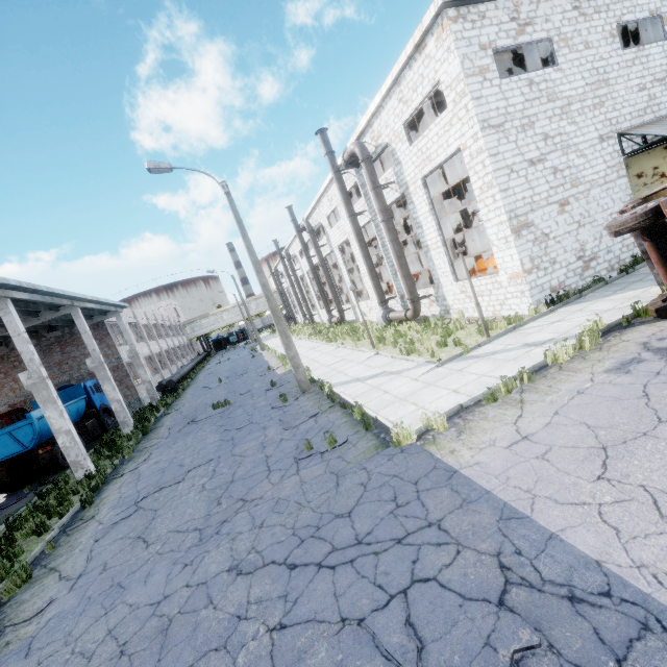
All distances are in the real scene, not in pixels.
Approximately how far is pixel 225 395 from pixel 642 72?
24.9 meters

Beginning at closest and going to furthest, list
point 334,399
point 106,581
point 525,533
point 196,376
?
1. point 525,533
2. point 106,581
3. point 334,399
4. point 196,376

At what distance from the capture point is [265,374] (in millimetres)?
21703

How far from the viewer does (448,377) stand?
969 cm

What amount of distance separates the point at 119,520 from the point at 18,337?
370 inches

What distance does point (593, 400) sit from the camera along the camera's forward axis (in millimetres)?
6078

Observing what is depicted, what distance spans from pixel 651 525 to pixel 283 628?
429 centimetres

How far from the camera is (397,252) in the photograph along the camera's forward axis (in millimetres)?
17734

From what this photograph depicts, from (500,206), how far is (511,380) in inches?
299

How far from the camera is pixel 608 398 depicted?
19.6 ft

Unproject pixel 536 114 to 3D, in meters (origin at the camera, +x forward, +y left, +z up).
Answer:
(12.40, -7.54, 8.16)

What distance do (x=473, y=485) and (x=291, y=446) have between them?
17.1 ft

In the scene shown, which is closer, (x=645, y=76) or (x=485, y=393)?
(x=485, y=393)

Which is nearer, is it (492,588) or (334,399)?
(492,588)

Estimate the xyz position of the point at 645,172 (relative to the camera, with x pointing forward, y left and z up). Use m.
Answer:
(13.64, -12.77, 6.59)

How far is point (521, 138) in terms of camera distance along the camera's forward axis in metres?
12.2

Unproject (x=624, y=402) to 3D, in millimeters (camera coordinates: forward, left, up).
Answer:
(5699, -4978, -1184)

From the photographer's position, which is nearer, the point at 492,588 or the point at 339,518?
the point at 492,588

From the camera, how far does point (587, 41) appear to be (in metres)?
13.0

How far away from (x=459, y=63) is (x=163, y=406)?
25.8 metres

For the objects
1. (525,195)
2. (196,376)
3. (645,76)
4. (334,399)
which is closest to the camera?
(334,399)

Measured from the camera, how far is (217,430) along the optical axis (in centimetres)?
1323

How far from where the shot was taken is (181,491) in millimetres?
8898
